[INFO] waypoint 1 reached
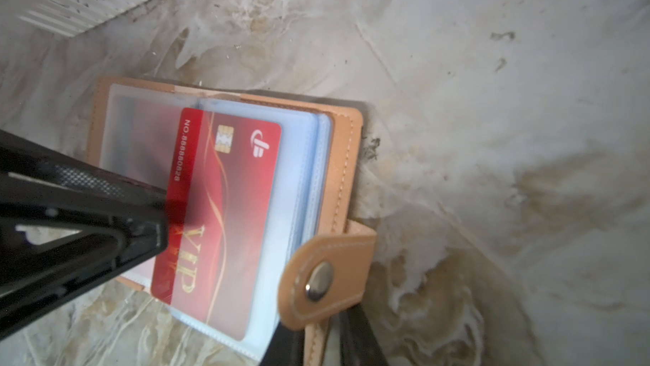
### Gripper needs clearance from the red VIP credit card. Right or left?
Right

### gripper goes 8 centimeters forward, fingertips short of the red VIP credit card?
No

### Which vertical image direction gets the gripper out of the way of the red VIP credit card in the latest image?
Down

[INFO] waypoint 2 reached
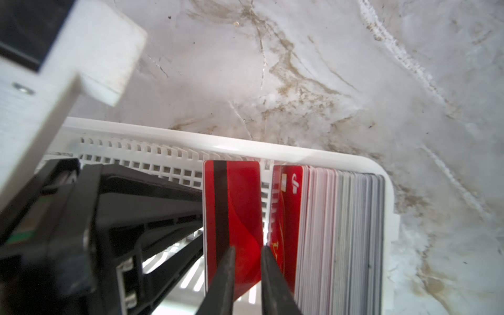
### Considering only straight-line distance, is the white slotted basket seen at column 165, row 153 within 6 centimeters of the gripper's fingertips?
No

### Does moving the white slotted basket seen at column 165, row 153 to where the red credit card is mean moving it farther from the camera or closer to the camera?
Closer

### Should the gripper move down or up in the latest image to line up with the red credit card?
Up

